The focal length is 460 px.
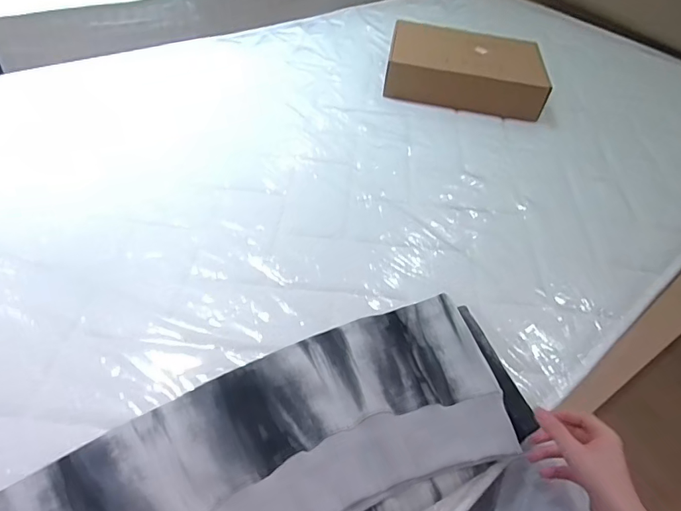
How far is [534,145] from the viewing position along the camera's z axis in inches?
40.65

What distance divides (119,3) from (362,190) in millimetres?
1181

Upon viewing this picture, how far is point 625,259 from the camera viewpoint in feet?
2.599

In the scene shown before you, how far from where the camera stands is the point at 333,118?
0.999m

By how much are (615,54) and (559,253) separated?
2.819 feet

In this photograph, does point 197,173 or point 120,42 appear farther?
point 120,42

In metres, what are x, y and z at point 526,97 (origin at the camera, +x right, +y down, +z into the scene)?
(0.426, -0.361, 1.060)

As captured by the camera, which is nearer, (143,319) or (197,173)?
(143,319)

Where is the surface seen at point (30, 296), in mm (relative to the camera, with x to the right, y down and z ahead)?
(-403, 53, 602)

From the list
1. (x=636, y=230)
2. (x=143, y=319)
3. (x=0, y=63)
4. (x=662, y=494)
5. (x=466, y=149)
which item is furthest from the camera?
(x=0, y=63)

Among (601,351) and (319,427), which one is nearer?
(319,427)

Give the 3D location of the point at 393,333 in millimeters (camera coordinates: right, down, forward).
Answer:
(68, 99, 592)

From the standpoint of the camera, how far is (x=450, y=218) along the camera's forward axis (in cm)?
78.9

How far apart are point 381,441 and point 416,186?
0.496 m

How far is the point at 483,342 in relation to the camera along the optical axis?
600mm

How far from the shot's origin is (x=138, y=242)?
686 millimetres

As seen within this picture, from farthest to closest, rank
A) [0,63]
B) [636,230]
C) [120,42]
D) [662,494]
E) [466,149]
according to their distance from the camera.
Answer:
[120,42]
[0,63]
[662,494]
[466,149]
[636,230]

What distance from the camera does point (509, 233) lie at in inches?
30.72

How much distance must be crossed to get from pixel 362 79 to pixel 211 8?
81.1 cm

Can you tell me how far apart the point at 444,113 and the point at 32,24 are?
119.4 centimetres

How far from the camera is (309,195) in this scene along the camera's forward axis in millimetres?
810

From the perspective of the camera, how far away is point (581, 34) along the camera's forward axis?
137.3 cm

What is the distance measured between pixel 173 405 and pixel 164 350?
0.375 ft
